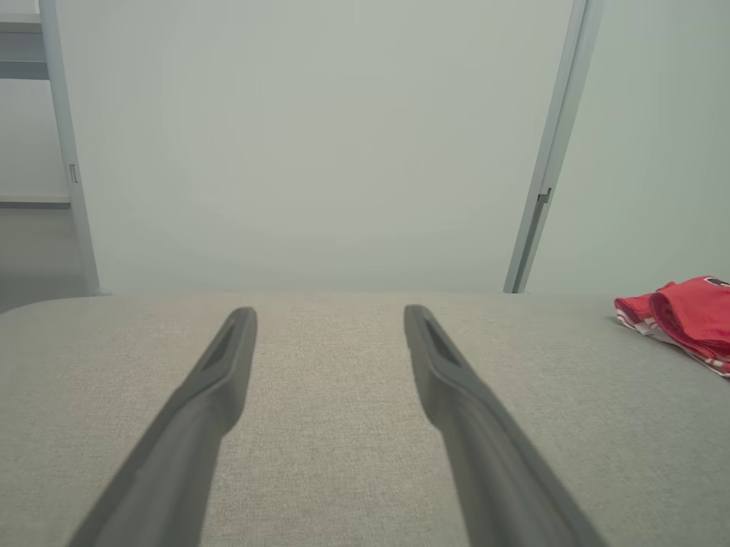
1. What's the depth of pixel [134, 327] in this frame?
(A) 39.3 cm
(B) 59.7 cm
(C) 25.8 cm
A
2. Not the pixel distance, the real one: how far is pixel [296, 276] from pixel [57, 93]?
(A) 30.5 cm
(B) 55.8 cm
B
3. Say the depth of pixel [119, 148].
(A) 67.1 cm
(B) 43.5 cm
A
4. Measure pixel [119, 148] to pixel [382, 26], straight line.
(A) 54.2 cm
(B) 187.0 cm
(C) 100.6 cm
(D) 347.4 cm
A
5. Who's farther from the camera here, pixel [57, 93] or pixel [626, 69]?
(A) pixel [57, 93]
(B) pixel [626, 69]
B
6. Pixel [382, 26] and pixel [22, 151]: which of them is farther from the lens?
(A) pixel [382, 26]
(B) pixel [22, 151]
B
